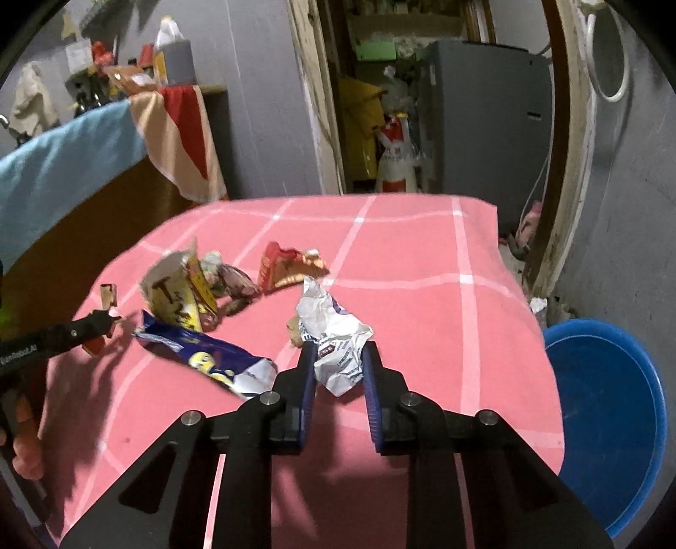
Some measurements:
Which has the lower depth value, point (351, 323) or point (535, 285)? -> point (351, 323)
Could you figure out which of point (255, 354) and point (321, 259) is farther away? -> point (321, 259)
how far apart point (158, 116) and point (351, 323)
Measure in inches. Number only. -> 19.3
Say which is nearer to the lens: point (291, 432) or point (414, 335). -> point (291, 432)
Tell me the distance between the camera and point (158, 116). Measure in inches. Number only. -> 12.3
